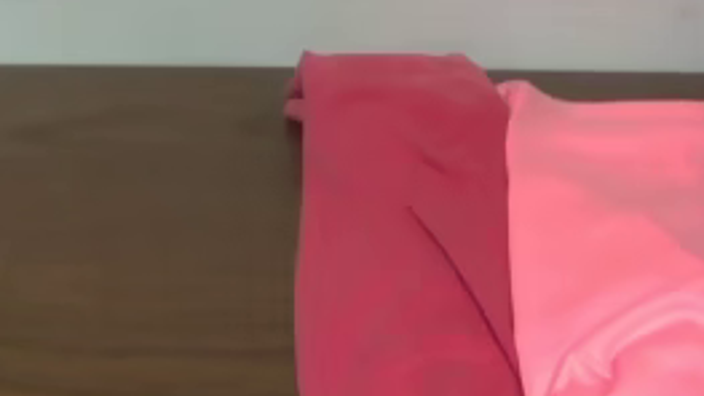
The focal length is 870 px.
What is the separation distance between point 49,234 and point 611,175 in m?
0.286

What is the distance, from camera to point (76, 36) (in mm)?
581

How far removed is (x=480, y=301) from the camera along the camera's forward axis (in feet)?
1.171

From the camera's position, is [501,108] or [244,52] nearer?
[501,108]

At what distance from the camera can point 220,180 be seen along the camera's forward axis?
476 millimetres

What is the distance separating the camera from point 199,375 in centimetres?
34.4

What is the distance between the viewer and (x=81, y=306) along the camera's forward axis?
0.374m

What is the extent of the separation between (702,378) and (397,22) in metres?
0.343

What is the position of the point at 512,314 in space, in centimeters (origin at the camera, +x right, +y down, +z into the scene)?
(6.0, 4.5, 34.9)

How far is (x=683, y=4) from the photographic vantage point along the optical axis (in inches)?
24.11

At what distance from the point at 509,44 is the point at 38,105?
1.042 feet

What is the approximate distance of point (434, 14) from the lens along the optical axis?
59.9 cm

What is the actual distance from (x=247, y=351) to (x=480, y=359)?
0.093 meters

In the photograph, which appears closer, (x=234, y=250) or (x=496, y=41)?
(x=234, y=250)

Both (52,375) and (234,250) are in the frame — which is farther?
(234,250)

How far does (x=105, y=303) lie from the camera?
376 millimetres

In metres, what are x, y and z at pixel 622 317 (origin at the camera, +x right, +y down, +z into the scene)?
(0.097, 0.044, 0.341)

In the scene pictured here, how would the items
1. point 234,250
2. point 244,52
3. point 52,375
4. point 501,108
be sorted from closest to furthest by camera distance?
point 52,375, point 234,250, point 501,108, point 244,52

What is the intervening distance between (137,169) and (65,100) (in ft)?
0.356

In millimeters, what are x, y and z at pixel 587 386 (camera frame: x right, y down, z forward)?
(78, 65, 313)

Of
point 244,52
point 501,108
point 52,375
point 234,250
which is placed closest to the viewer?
point 52,375

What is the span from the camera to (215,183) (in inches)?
18.62

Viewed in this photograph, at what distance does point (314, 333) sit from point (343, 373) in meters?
0.028
